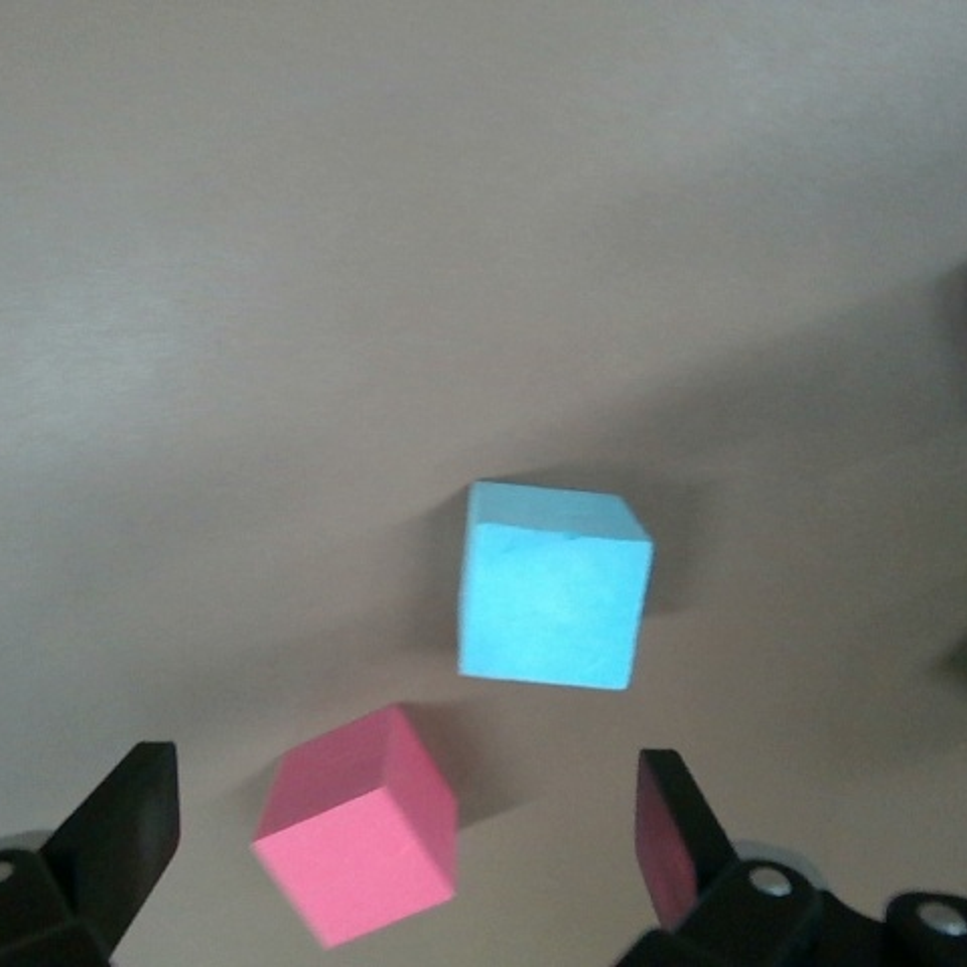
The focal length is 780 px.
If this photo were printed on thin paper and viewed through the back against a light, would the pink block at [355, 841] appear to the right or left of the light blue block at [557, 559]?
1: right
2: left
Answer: 1
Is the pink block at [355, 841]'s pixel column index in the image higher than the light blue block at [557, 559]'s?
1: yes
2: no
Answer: 2
